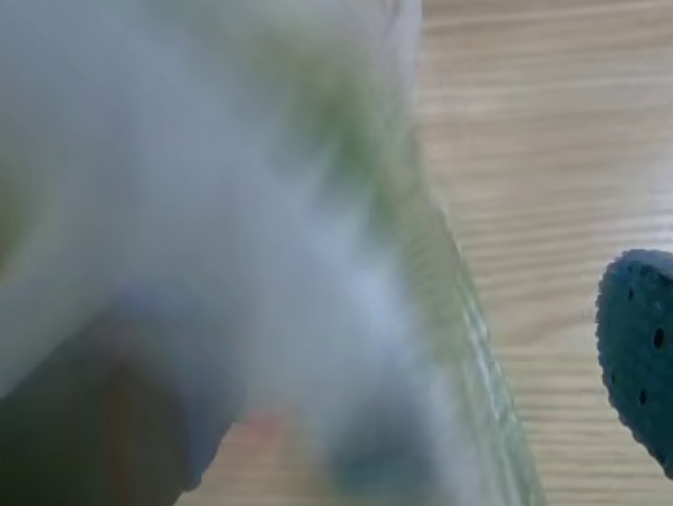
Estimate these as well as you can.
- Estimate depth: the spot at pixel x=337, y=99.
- about 220mm
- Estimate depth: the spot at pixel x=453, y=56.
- about 212mm
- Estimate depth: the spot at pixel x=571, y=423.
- about 165mm
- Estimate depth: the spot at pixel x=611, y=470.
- about 160mm
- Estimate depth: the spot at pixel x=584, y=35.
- about 205mm
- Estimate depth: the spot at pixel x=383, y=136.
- about 213mm
